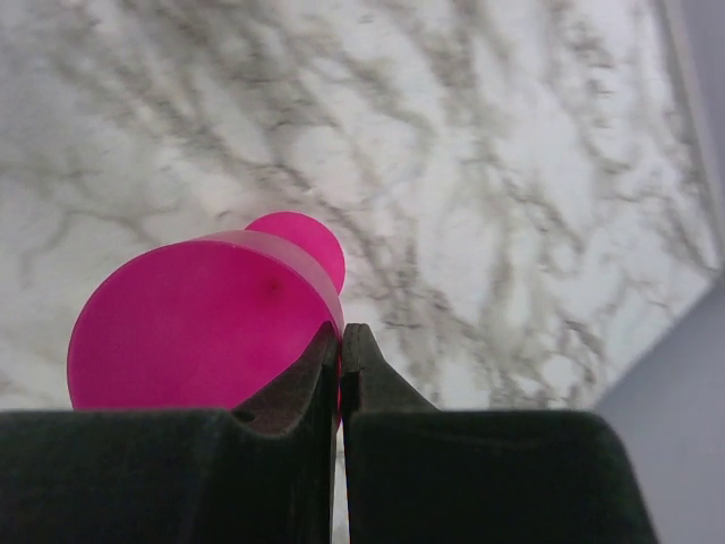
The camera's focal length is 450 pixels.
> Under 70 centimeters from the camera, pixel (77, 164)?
yep
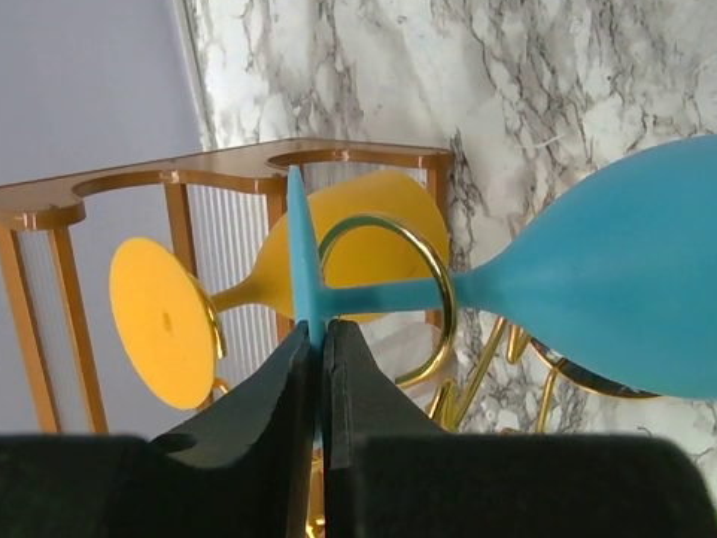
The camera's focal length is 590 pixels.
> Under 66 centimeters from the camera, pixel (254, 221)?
yep
